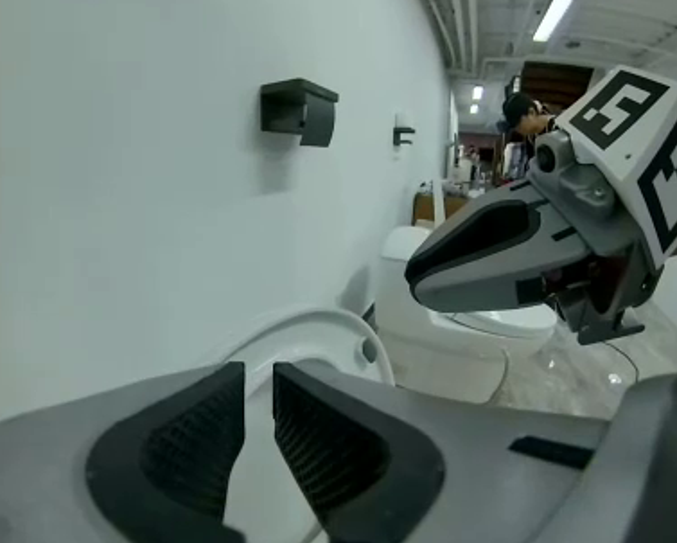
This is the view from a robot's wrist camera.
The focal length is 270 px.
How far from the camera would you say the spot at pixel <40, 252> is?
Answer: 0.205m
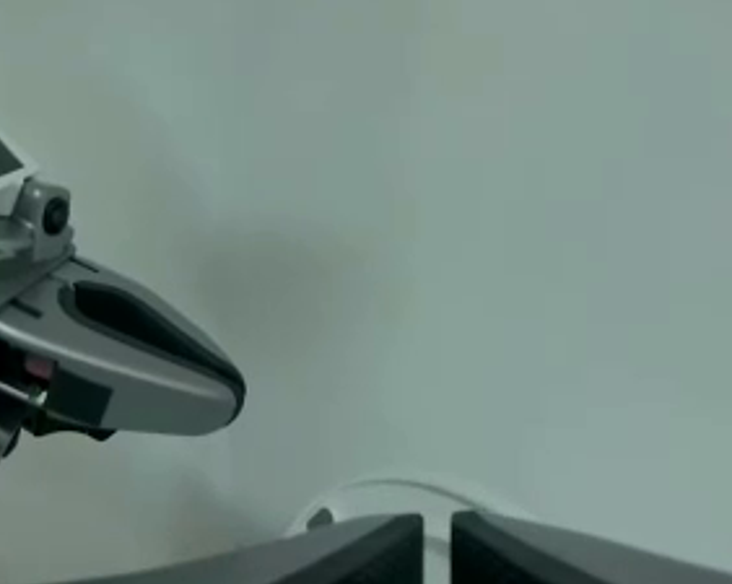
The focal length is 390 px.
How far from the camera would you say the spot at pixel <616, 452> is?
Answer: 0.425m
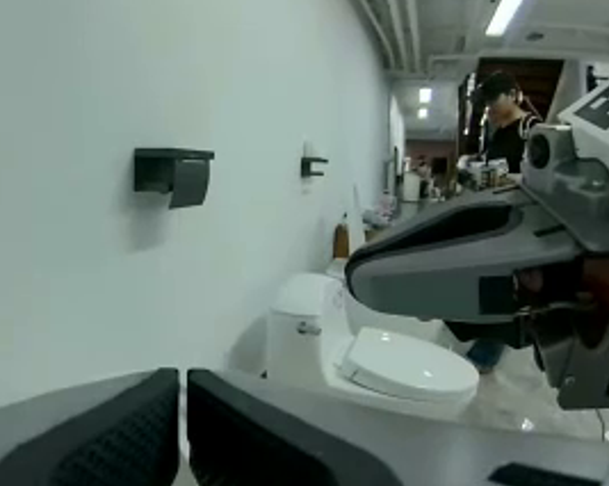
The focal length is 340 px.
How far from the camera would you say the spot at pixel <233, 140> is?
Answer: 1.069m
